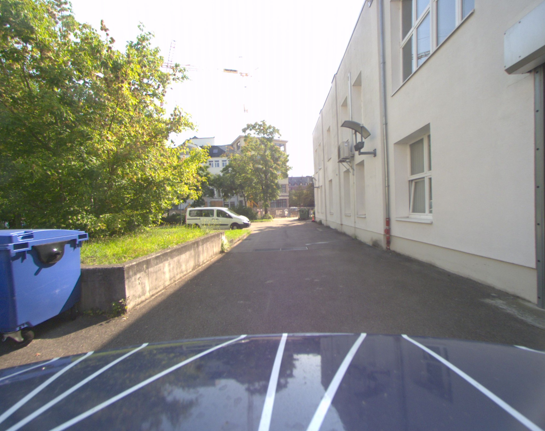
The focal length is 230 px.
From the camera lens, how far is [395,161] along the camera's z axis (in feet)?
22.0

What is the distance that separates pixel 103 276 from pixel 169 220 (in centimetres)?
2986

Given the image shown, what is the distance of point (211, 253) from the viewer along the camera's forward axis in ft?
25.6

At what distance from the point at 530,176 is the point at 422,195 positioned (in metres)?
3.78

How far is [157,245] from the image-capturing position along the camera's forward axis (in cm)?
658

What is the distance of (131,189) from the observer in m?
8.36

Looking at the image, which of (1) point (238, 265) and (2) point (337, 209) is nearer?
(1) point (238, 265)

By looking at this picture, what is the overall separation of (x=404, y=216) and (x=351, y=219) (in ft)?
13.6

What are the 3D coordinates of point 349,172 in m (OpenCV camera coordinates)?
(3.75, -2.08, 10.91)

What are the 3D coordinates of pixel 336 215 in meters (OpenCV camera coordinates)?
(3.94, 0.01, 13.78)

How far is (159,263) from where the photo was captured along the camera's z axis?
15.1 ft

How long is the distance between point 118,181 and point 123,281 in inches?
203

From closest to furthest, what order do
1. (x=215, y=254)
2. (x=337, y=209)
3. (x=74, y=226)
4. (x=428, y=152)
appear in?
(x=428, y=152) → (x=74, y=226) → (x=215, y=254) → (x=337, y=209)

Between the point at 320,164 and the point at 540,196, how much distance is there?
17.3 m

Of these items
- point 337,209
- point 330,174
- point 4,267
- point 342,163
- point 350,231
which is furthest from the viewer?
point 330,174

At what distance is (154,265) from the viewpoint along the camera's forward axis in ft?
14.6

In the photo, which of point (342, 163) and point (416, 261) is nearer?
point (416, 261)

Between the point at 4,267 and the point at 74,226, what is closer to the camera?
the point at 4,267

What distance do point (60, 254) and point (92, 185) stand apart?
12.9 ft

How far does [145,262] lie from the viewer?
4638 mm

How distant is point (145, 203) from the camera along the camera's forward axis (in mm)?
8265

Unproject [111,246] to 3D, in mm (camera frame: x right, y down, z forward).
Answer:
(-4098, 796, 6227)

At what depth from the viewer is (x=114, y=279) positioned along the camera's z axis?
3.55 metres
